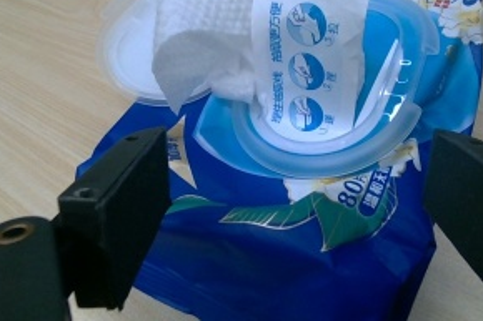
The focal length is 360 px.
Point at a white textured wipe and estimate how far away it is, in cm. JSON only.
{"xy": [204, 12], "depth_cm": 12.8}
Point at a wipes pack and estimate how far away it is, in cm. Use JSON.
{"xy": [293, 240], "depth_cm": 9.9}
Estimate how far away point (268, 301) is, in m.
0.11
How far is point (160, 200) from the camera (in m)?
0.10
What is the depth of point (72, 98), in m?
0.22
